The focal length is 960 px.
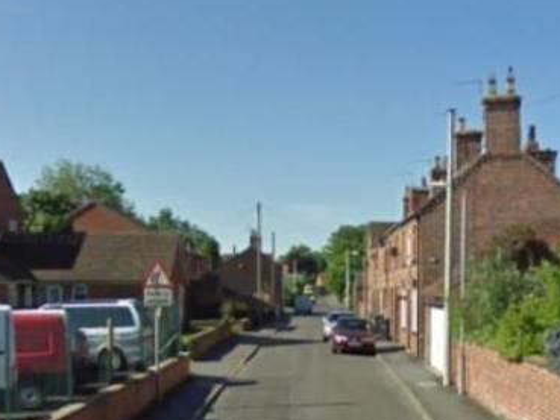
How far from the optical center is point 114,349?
23.6 metres

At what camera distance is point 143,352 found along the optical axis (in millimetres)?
24625

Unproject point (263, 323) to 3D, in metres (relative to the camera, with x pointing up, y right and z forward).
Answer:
(-8.56, -1.20, 71.42)

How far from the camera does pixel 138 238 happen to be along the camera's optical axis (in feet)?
178

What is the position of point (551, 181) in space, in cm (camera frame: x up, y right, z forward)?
(106, 1038, 3662)

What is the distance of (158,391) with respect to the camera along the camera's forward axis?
2147cm

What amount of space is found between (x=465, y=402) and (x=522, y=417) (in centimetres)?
556

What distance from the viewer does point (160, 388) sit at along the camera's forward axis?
21.7 meters

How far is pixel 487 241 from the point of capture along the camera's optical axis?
36.0 meters

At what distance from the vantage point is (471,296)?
24.9 m

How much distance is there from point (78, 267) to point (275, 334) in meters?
12.3

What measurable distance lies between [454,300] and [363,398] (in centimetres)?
481

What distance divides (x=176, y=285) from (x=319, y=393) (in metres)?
28.2

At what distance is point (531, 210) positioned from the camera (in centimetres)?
3639

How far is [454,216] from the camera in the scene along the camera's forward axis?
120ft

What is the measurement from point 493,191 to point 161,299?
61.4 feet

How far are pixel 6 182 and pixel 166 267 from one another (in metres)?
15.9

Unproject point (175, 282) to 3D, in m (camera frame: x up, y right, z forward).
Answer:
(-3.95, -5.55, 51.45)
